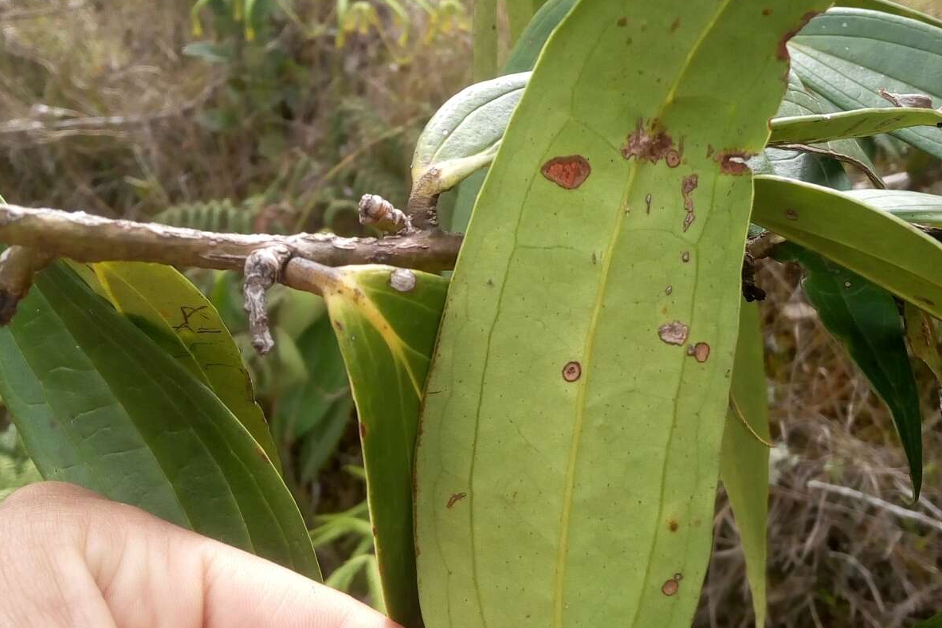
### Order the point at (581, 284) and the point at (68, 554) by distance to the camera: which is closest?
point at (581, 284)

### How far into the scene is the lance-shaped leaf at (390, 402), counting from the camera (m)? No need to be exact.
0.19

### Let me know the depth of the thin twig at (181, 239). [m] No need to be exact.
0.19

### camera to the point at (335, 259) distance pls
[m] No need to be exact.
0.20

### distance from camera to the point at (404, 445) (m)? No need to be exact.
0.20

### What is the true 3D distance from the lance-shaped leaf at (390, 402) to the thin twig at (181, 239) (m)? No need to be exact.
0.04

